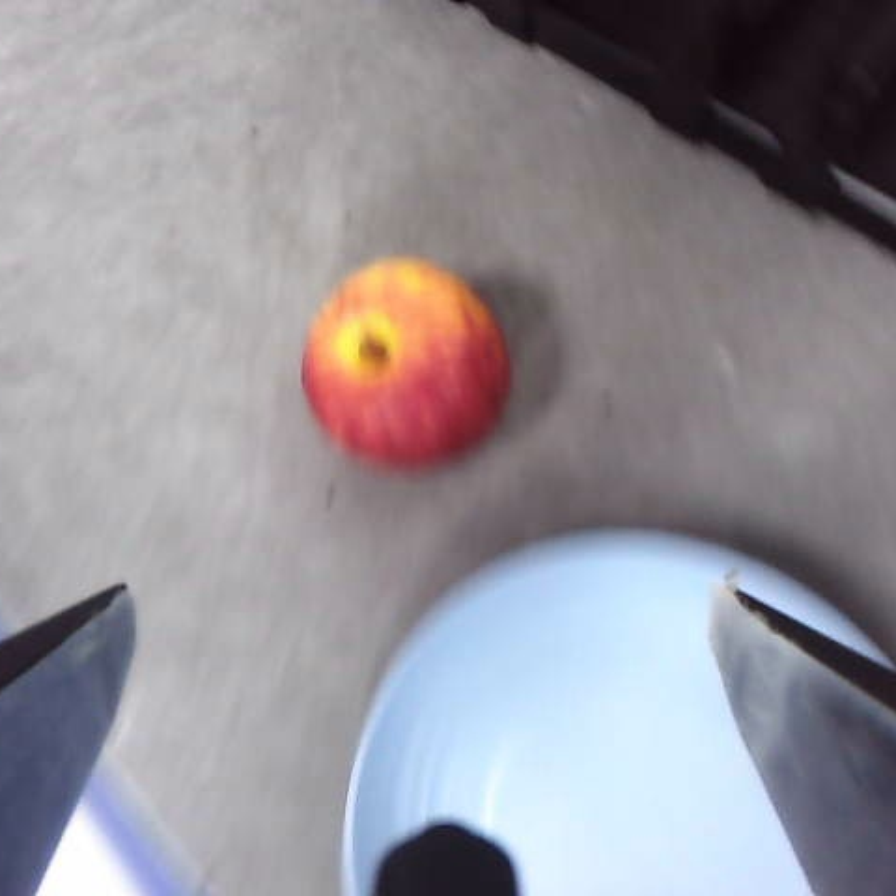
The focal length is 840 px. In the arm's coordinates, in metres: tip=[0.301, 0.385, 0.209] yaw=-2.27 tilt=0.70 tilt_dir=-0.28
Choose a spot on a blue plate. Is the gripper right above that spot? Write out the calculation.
Blue plate: at (607, 712)
Going straight down, the gripper lands at: (597, 645)
Error right in the picture ~ 0.003 m
Error up in the picture ~ -0.024 m
Picture right, in the arm's axes = (cos(yaw), sin(yaw)) = (cos(-2.27), sin(-2.27)) = (-0.644, -0.765)
Picture up, in the arm's axes = (-sin(yaw), cos(yaw)) = (0.765, -0.644)
Move = error right * picture right + error up * picture up = 0.003 * (-0.644, -0.765) + (-0.024) * (0.765, -0.644) = (-0.020, 0.013) m
Target = tip + move = (0.301, 0.385) + (-0.020, 0.013) = (0.281, 0.398) m
Distance to move = sqrt((-0.020)**2 + 0.013**2) = 0.024 m
Lined up (within 0.02 m)? 0.024 >= 0.02, so no
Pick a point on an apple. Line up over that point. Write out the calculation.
Apple: at (406, 363)
Going straight down, the gripper lands at: (597, 645)
Error right in the picture ~ -0.052 m
Error up in the picture ~ 0.091 m
Picture right, in the arm's axes = (cos(yaw), sin(yaw)) = (cos(-2.27), sin(-2.27)) = (-0.644, -0.765)
Picture up, in the arm's axes = (-sin(yaw), cos(yaw)) = (0.765, -0.644)
Move = error right * picture right + error up * picture up = -0.052 * (-0.644, -0.765) + 0.091 * (0.765, -0.644) = (0.103, -0.019) m
Target = tip + move = (0.301, 0.385) + (0.103, -0.019) = (0.404, 0.366) m
Distance to move = sqrt(0.103**2 + (-0.019)**2) = 0.105 m
Lined up already (within 0.02 m)? 0.105 >= 0.02, so no
